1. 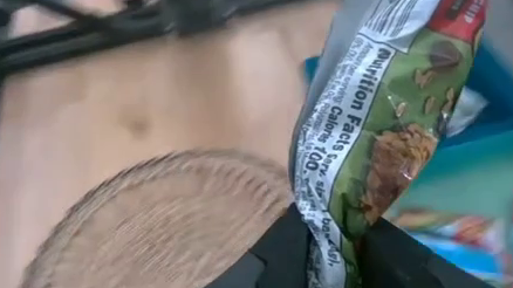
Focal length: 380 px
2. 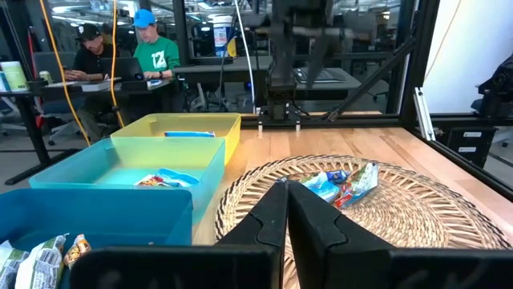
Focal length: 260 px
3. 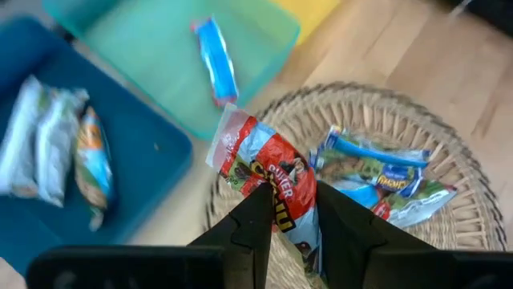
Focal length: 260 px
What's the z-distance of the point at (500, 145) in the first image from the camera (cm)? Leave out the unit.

43.2

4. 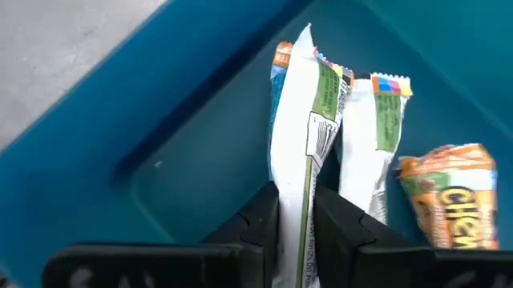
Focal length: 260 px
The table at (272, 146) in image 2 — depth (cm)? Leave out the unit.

63.8

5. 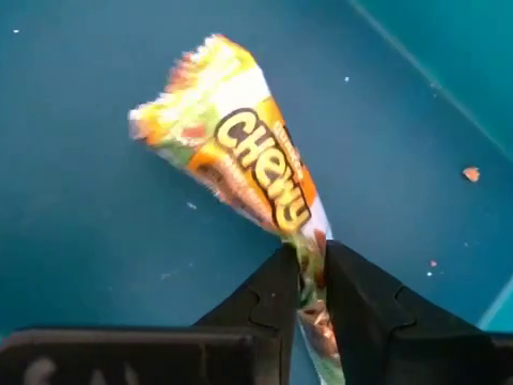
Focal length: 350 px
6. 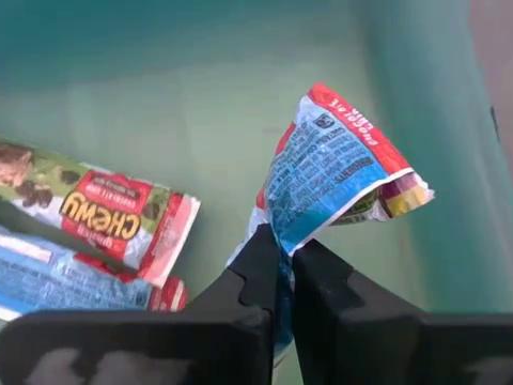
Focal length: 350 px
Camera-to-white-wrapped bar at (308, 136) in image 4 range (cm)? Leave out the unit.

9.5

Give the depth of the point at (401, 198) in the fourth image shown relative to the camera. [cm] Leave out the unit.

13.6

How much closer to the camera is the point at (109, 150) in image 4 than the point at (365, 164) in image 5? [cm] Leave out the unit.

2.1

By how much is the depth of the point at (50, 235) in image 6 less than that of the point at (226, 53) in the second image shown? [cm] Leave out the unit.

122.8

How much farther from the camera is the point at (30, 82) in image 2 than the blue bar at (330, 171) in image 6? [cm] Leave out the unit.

190.0

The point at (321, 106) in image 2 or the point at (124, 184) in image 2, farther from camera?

point at (321, 106) in image 2

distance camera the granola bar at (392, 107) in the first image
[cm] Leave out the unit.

8.1

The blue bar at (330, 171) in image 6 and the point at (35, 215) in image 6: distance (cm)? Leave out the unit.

12.6

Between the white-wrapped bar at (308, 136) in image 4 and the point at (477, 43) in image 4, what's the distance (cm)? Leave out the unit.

9.5

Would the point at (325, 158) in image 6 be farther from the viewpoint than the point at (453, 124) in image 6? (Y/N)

N

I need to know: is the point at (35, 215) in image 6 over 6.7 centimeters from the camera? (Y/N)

Y

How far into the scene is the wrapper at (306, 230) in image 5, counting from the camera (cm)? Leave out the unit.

9.7

